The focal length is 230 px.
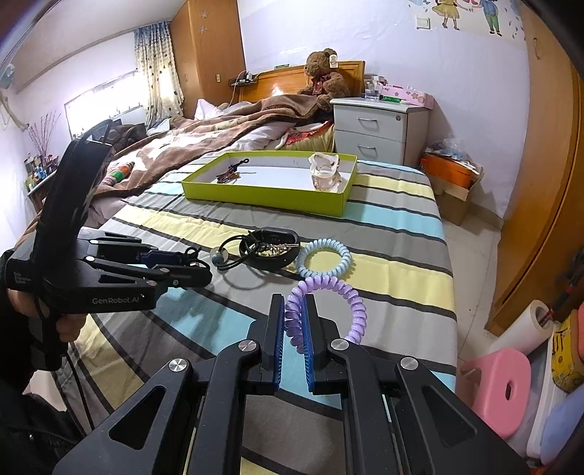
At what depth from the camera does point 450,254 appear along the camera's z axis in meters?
0.86

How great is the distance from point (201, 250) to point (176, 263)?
6.2 cm

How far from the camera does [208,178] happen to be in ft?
1.35

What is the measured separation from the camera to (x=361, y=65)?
1022 mm

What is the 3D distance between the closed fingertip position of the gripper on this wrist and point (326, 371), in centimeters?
6.4

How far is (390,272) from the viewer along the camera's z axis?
0.656 feet

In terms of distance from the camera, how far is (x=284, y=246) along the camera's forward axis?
0.22 metres

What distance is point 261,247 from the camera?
0.722ft

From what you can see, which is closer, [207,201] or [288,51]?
[207,201]

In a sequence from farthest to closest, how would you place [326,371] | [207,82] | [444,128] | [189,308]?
1. [207,82]
2. [444,128]
3. [189,308]
4. [326,371]

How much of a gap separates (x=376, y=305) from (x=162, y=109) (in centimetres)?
307.8

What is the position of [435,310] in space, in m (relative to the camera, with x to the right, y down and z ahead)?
(0.126, 0.056, 0.159)

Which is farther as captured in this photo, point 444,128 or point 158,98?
point 158,98

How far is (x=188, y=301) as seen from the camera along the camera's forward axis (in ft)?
0.65

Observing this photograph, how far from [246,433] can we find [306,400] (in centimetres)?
4.7

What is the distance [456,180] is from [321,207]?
1055mm

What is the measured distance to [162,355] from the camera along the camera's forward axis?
15.2 centimetres

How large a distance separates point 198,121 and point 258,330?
1.86m

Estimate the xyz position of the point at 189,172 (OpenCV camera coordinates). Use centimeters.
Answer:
(-24.2, -17.5, 48.4)

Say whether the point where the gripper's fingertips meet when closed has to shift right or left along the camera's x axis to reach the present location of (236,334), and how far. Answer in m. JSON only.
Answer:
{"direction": "left", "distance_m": 0.045}

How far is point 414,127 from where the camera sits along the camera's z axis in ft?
2.78

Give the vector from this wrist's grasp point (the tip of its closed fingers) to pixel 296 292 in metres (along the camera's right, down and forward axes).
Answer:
(0.003, -0.008, 0.005)

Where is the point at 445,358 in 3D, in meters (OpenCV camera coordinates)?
(0.118, 0.087, 0.125)

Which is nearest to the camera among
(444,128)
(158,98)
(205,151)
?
(205,151)

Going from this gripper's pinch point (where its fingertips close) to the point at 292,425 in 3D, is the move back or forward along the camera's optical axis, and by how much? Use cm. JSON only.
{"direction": "back", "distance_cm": 1.9}

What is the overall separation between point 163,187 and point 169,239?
0.24m

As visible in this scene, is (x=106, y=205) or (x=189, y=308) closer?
(x=189, y=308)
